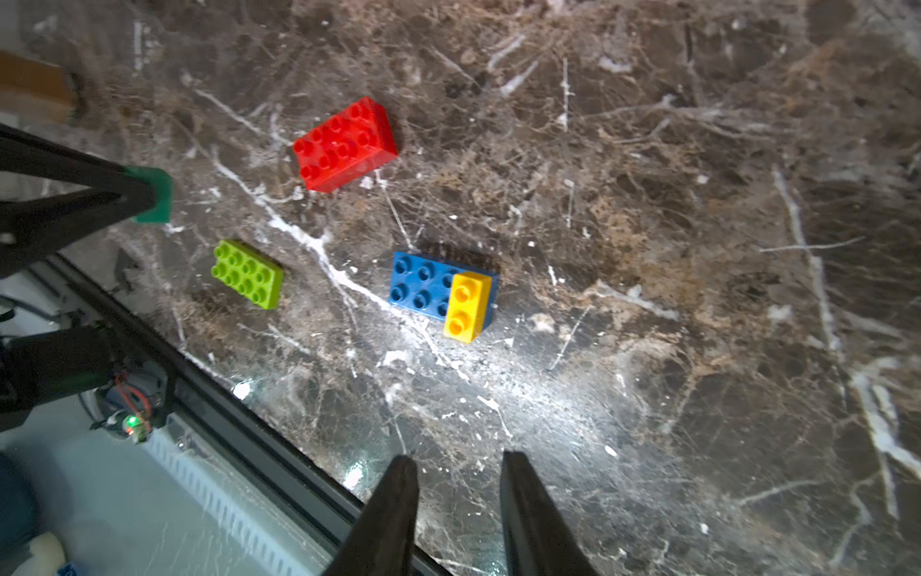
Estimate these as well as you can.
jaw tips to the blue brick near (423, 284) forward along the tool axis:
4 in
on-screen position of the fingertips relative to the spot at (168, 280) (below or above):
Below
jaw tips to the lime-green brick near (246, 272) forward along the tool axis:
7 in
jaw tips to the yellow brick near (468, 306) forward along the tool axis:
3 in
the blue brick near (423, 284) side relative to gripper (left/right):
Left
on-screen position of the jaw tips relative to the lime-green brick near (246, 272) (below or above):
Below
